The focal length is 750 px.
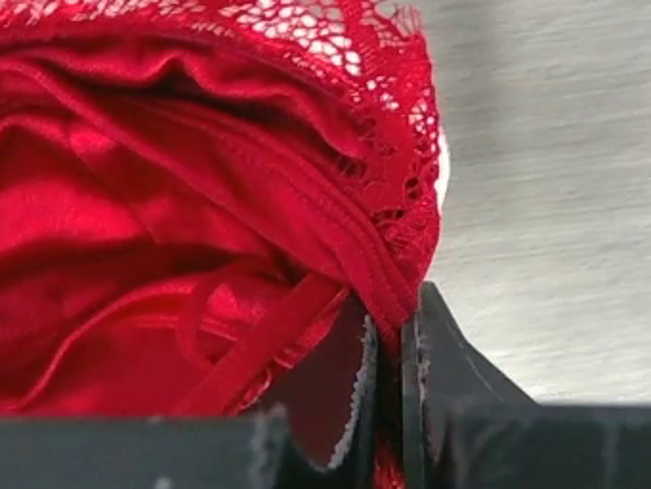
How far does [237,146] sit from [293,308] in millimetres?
32

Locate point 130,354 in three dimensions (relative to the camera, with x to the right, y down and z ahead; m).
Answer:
(-0.040, 0.023, 0.163)

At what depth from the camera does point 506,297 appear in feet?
0.688

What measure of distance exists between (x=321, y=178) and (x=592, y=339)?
11.7 cm

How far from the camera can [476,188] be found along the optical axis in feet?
0.663

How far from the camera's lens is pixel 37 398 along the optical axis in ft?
0.555

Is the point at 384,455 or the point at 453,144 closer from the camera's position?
the point at 384,455

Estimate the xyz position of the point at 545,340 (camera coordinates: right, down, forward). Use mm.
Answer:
(64, 28, 213)

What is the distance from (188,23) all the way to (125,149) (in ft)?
0.094

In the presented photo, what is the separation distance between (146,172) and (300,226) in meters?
0.034

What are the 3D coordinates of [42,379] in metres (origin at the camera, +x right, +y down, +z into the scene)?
(-0.059, 0.028, 0.168)

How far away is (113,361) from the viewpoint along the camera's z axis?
16.4 cm

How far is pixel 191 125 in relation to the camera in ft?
0.465

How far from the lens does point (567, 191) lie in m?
0.201

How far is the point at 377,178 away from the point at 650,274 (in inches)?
4.45

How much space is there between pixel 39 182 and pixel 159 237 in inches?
1.04

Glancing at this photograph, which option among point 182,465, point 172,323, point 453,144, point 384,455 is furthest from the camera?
point 453,144

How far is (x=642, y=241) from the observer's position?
0.203 meters

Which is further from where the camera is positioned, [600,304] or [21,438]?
[600,304]

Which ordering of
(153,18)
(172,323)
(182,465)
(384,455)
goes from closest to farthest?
(182,465)
(384,455)
(153,18)
(172,323)

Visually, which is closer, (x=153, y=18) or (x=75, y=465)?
(x=75, y=465)

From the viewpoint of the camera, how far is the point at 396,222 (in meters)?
0.132

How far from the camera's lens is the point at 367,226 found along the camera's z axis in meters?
0.131
